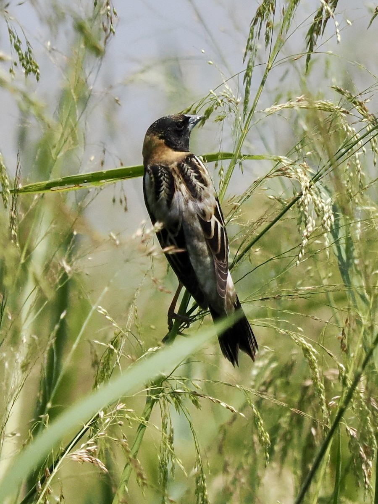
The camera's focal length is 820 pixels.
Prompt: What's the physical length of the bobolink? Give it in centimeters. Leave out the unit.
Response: 15.7

